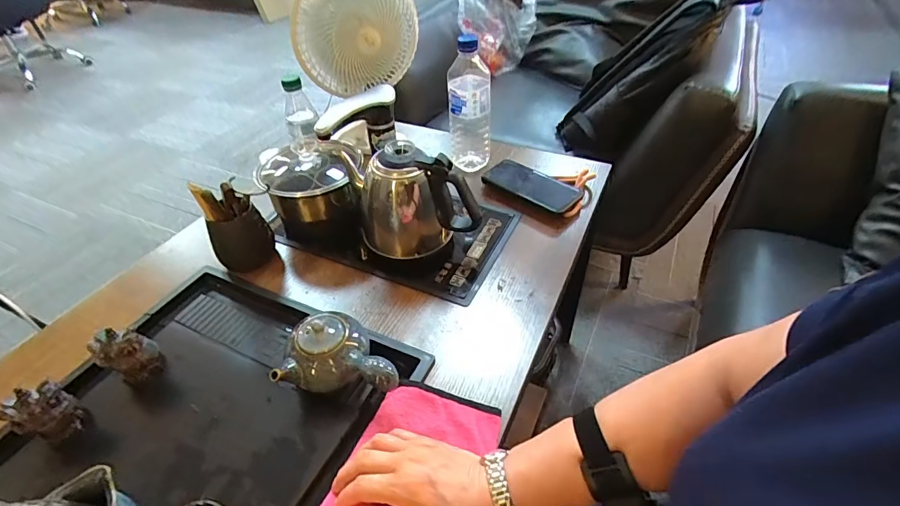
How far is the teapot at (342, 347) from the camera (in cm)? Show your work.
Edges: (268, 375), (399, 375)
Physical span across the view ≈ 14.5 cm
Span in the image = 399 - 268 = 131 px
Focal length ≈ 450 px
Distance = focal length · physical span / span in the image = 450 · 14.5 / 131 = 49.8 cm
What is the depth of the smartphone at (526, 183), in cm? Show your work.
Edges: (489, 169), (574, 204)
Physical span across the view ≈ 15.7 cm
Span in the image = √((574 - 489)² + (204 - 169)²) = 92 px
Distance = focal length · physical span / span in the image = 450 · 15.7 / 92 = 76.8 cm
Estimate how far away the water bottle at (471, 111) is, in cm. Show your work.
Edges: (469, 33), (468, 172)
Physical span across the view ≈ 23.8 cm
Span in the image = √((469 - 468)² + (172 - 33)²) = 139 px
Distance = focal length · physical span / span in the image = 450 · 23.8 / 139 = 77.1 cm
